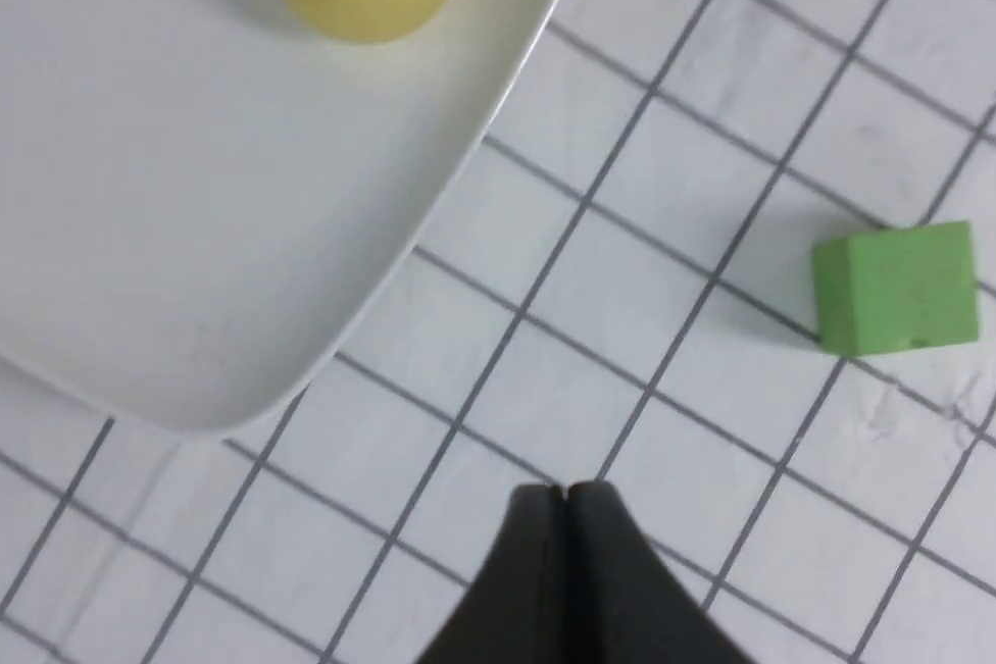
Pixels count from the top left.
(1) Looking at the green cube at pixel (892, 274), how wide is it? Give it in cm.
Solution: approx. 4.6 cm
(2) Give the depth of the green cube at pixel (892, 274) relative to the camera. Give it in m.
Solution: approx. 0.266 m
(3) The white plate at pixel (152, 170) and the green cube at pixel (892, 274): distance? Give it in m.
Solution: approx. 0.230 m
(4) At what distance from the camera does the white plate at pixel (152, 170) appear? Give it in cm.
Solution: approx. 29.8 cm
